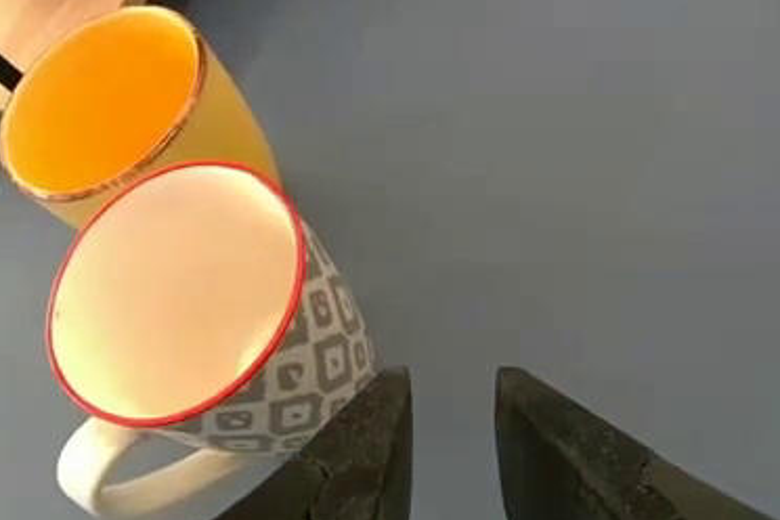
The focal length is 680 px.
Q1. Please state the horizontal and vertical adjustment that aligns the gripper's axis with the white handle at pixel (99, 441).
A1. Left 0.095 m, down 0.056 m.

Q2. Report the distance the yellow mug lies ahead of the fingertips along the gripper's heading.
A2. 0.202 m.

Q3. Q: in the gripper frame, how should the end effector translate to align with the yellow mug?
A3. Left 0.125 m, up 0.026 m.

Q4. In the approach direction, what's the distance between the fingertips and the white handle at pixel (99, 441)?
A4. 0.071 m.

